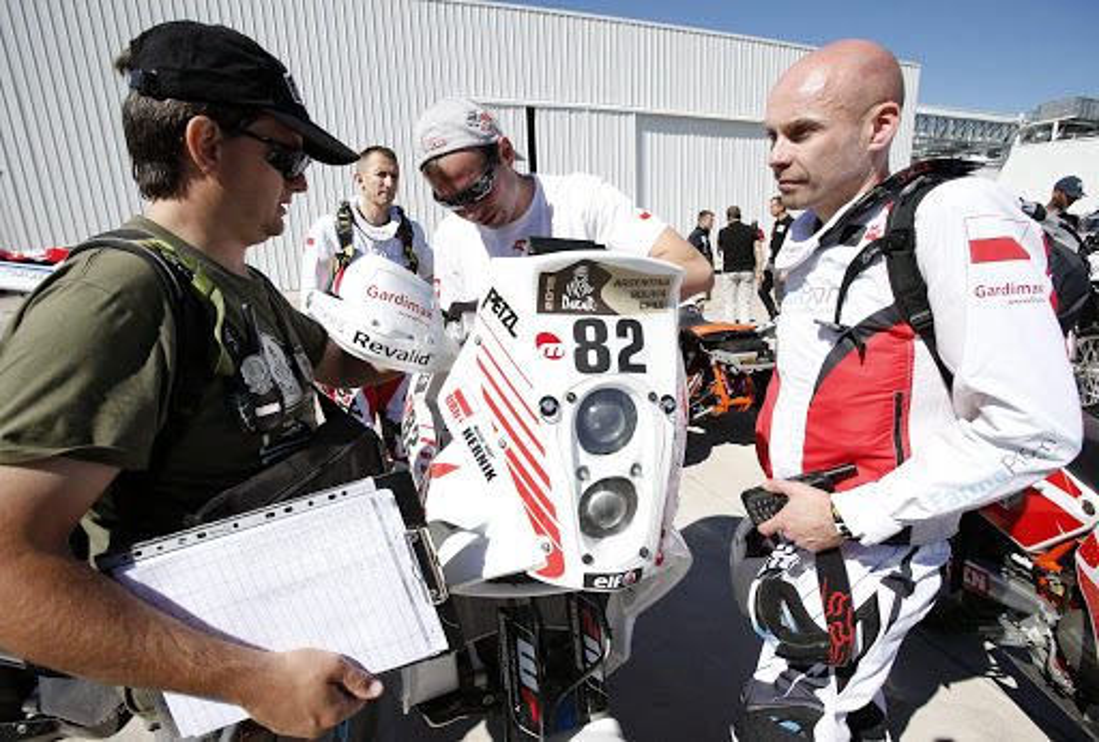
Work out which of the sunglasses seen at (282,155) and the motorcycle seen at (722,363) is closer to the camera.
the sunglasses
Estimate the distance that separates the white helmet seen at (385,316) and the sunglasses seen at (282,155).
~26.4 cm
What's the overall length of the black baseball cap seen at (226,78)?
~31.6 cm
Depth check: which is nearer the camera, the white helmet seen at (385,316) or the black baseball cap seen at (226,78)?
the black baseball cap
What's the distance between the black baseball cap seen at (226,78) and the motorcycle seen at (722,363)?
~272.7 cm
